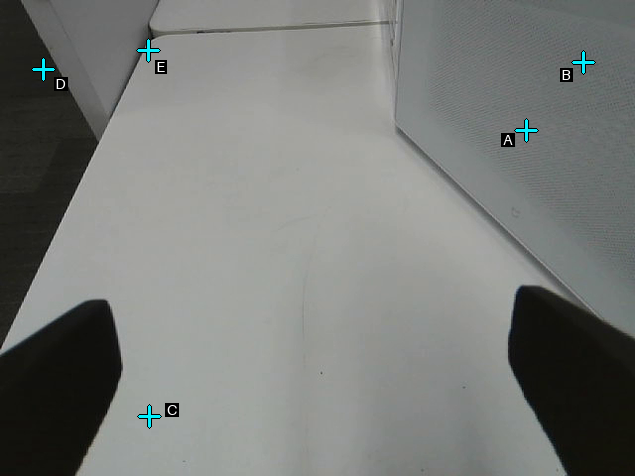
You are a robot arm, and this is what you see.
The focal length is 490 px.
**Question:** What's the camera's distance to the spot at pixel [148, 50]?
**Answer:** 71.0 cm

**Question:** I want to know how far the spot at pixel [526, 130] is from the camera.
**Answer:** 37.2 cm

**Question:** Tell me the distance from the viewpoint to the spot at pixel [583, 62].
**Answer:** 30.5 cm

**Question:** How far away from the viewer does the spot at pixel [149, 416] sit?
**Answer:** 36.5 cm

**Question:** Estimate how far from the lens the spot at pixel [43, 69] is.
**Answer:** 196.3 cm

